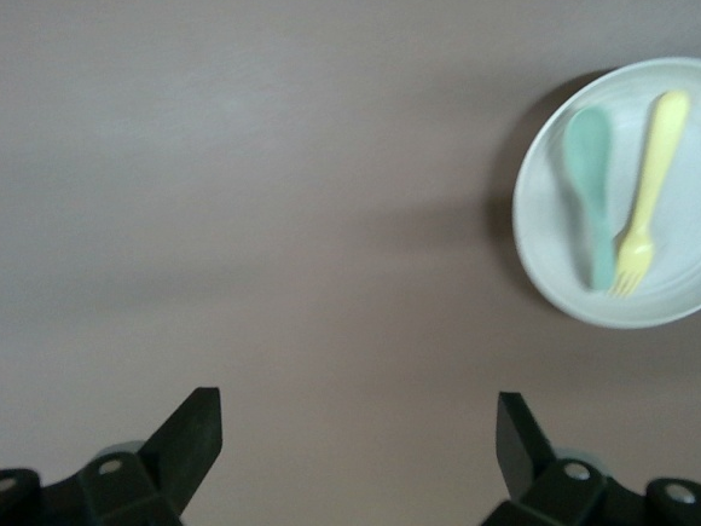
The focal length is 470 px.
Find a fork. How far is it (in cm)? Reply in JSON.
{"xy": [671, 108], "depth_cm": 34.0}
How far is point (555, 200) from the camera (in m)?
0.37
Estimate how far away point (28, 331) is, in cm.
39.7
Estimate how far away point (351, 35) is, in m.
0.33
